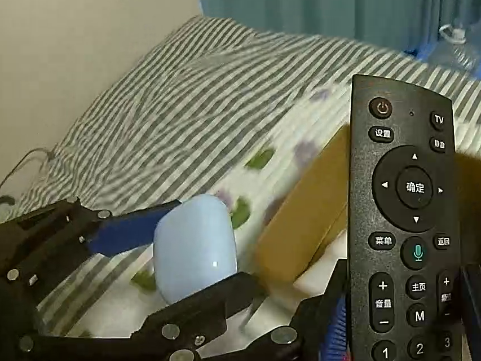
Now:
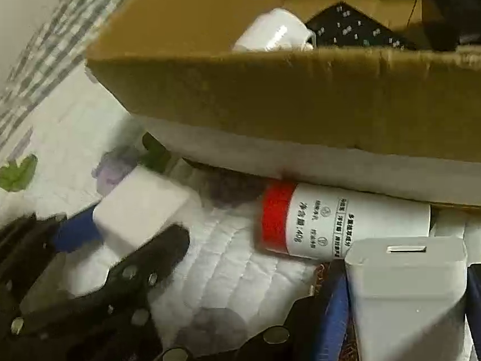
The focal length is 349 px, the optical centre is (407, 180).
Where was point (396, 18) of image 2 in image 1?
hidden
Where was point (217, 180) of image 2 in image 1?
hidden
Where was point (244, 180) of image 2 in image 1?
hidden
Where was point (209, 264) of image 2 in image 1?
out of view
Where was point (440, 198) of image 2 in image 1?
out of view
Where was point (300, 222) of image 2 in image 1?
hidden
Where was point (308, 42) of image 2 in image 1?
hidden
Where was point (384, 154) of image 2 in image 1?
hidden
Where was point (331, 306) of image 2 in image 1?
on the gripper
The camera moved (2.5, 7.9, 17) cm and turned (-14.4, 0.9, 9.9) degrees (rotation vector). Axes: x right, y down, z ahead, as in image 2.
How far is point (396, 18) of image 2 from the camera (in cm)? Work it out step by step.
Same point in image 1: hidden, so can't triangulate
Depth ≈ 23.7 cm
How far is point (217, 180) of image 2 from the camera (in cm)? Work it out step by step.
Same point in image 1: hidden, so can't triangulate
Depth ≈ 19.1 cm
